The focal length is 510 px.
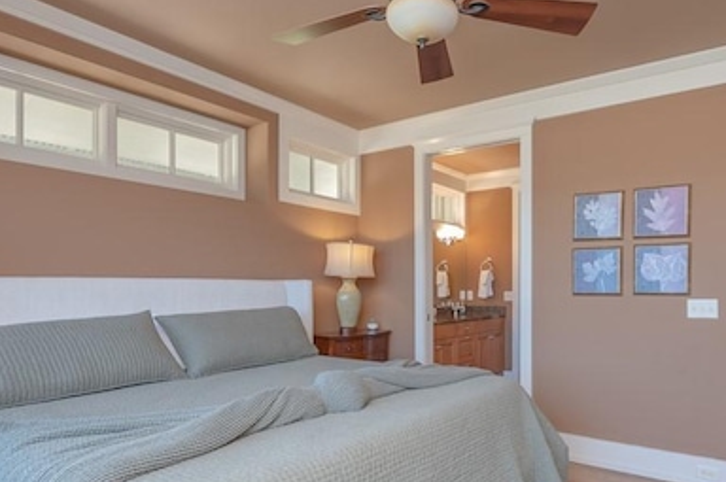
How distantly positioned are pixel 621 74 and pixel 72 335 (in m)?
3.46

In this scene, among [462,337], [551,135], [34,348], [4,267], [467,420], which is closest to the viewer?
[467,420]

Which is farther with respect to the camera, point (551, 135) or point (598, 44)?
point (551, 135)

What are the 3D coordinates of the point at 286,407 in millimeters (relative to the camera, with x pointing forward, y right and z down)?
(1725, -249, 567)

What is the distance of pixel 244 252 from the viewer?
3.80m

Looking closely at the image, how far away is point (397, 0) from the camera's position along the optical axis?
182 centimetres

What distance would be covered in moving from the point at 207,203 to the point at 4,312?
1.34 metres

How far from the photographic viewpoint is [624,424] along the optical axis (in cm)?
312

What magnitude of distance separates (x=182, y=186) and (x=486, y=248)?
12.7 feet

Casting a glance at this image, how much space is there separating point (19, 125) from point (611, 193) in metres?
3.48

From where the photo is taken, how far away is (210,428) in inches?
58.2

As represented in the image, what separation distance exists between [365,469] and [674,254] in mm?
2613

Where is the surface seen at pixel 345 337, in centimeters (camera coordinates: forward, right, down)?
(399, -12, 77)

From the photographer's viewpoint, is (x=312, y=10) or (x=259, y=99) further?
(x=259, y=99)

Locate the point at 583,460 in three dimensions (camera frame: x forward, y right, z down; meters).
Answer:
(3.26, 1.53, 1.52)

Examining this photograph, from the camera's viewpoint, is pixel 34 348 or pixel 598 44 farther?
pixel 598 44

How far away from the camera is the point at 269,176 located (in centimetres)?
398

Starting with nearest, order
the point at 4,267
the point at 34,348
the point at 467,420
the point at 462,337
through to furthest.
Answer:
1. the point at 467,420
2. the point at 34,348
3. the point at 4,267
4. the point at 462,337

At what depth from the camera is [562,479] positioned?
234cm

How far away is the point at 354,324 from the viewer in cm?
427

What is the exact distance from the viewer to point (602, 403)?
323 cm

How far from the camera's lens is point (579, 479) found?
296cm

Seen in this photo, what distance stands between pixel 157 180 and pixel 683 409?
3.59 m
